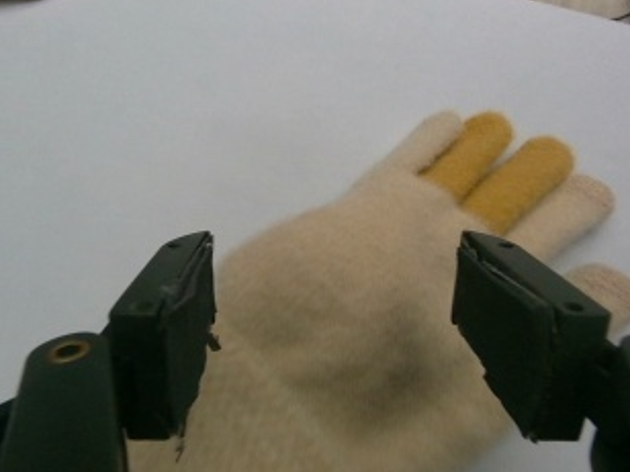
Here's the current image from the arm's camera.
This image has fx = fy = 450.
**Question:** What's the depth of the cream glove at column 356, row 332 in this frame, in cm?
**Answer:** 11.6 centimetres.

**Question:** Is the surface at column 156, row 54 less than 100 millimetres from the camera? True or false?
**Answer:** False.

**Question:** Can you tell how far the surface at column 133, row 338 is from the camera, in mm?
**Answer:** 66 millimetres.

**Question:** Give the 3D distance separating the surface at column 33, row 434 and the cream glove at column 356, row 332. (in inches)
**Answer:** 3.1 inches.

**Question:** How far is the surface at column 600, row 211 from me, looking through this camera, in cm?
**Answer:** 17.2 centimetres.

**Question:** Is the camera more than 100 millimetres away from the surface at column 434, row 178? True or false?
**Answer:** True.

